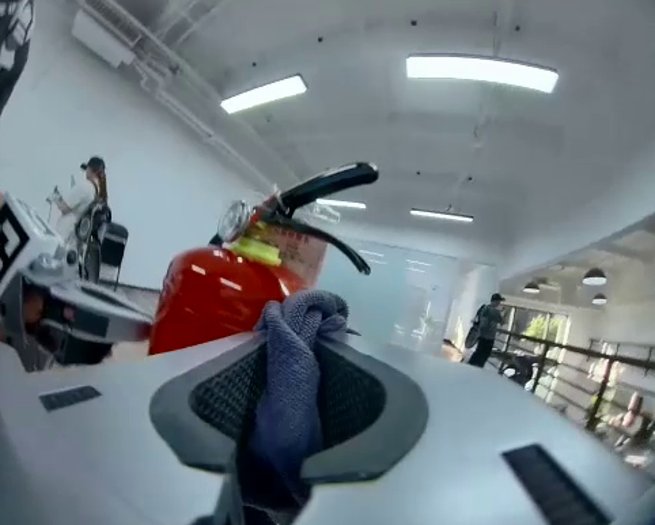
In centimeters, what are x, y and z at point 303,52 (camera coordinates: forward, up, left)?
(179.0, 262.7, 19.5)

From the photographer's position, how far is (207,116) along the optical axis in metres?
2.514

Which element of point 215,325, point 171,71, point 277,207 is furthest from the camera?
point 171,71

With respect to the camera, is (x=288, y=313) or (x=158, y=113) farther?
(x=158, y=113)

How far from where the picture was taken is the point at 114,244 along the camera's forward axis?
1.968 meters

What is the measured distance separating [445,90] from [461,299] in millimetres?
4127

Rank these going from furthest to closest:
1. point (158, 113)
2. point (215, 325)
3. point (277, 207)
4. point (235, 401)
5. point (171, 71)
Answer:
point (158, 113), point (171, 71), point (277, 207), point (215, 325), point (235, 401)

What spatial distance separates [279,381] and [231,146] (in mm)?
4177

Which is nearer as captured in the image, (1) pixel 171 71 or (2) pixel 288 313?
(2) pixel 288 313

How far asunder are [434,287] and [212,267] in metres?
5.238

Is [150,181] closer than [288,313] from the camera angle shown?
No

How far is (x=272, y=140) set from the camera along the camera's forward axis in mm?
3833

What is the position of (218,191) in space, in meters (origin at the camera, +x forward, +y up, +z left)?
(3.582, 1.408, 2.188)

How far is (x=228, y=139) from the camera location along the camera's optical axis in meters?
3.083

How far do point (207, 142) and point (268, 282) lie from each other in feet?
13.496

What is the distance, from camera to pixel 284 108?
2887mm

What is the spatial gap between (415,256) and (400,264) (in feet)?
1.362

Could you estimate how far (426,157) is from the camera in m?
3.425

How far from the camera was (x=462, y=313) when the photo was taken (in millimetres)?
4342

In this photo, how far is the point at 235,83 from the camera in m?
2.338

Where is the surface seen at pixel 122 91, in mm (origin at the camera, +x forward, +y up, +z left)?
(1376, 2317, 2803)

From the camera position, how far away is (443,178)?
384.6 centimetres

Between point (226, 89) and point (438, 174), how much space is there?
434.9 cm
